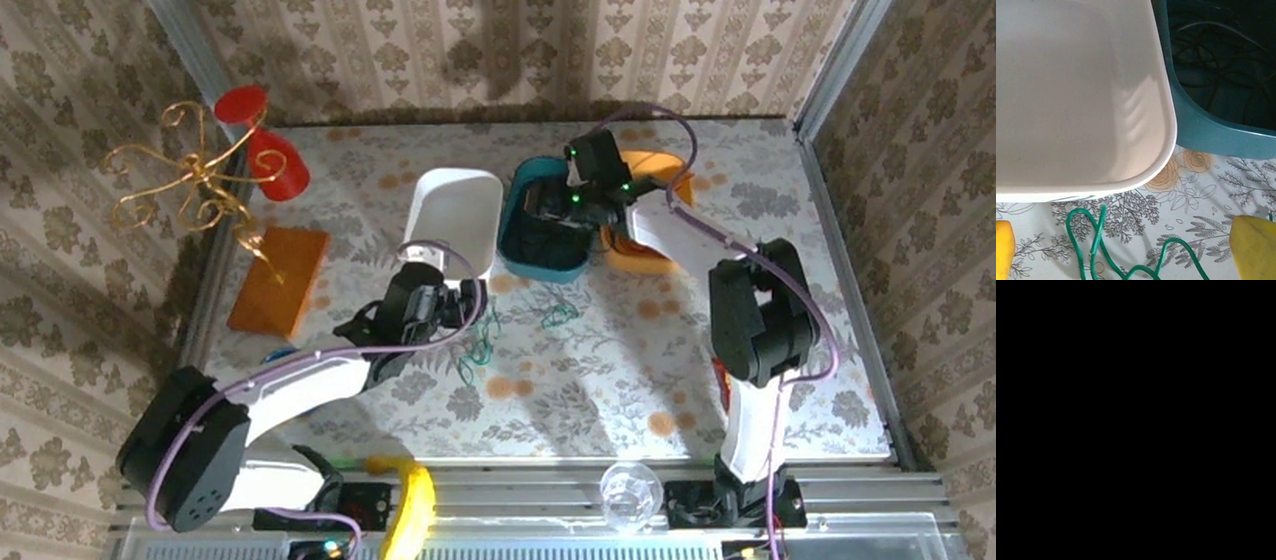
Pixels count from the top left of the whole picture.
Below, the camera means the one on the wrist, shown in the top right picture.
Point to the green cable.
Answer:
[1095, 244]

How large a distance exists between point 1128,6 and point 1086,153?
14.6 cm

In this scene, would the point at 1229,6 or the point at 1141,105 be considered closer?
the point at 1141,105

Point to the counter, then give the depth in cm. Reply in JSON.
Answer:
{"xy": [1223, 176], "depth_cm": 24.3}

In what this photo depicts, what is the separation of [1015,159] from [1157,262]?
0.129 meters

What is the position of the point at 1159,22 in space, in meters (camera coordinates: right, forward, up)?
(0.019, 0.215, 0.096)

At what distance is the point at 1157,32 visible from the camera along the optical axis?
20.5 cm

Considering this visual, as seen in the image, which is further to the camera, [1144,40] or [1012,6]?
[1012,6]

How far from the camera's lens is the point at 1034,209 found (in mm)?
183

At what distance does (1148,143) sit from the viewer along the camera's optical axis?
7.46 inches

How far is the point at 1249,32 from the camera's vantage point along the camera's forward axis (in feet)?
1.123

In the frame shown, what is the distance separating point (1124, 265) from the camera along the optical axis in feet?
0.606

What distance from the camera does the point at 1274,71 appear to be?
303 mm

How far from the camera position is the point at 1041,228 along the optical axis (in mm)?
179

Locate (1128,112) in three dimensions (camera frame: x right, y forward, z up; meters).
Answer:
(-0.007, 0.233, 0.025)

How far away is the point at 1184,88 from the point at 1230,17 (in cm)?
15.1

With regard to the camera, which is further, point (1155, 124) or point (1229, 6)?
point (1229, 6)

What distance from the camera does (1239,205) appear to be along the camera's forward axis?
23.4cm

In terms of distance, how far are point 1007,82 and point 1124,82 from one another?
104 millimetres
